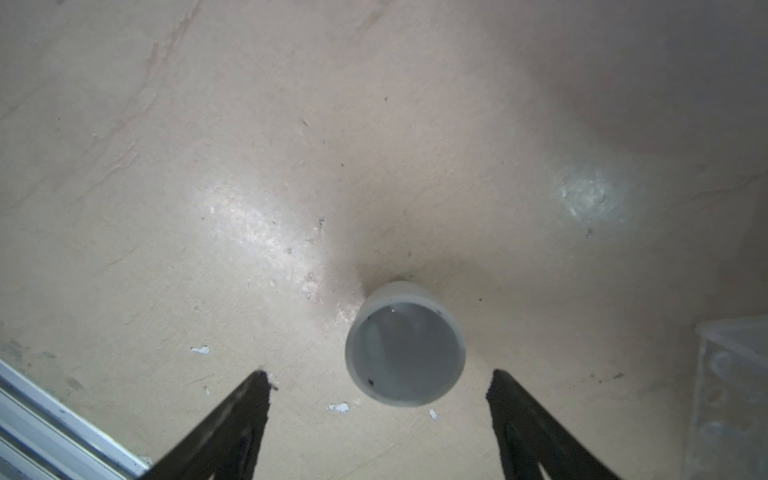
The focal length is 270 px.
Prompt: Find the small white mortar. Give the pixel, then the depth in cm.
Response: 405,353, 12.3 cm

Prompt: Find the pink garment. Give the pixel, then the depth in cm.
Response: I can't tell, because I don't see any pink garment.

